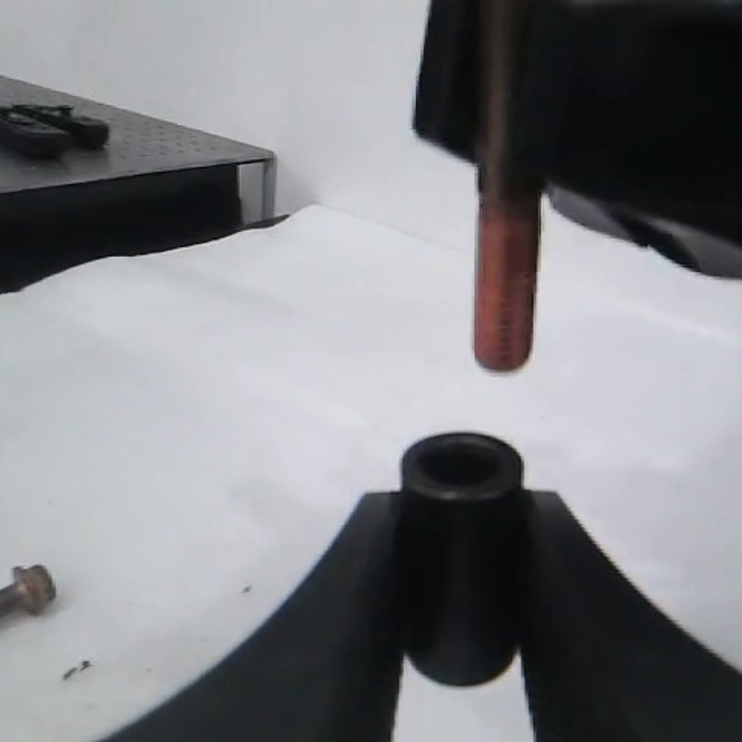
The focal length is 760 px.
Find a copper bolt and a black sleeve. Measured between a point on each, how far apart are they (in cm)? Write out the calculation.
Copper bolt: at (504, 296), depth: about 11.1 cm
Black sleeve: at (461, 580), depth: about 10.5 cm
Offset across the image: about 4.0 cm
Depth offset = 11.1 - 10.5 = 0.6 cm
Straight-line distance = sqrt(offset across the image^2 + depth offset^2) = sqrt(4.0^2 + 0.6^2) = 4.0 cm
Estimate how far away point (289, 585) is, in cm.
33.1
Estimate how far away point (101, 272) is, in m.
0.606
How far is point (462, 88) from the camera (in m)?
0.106
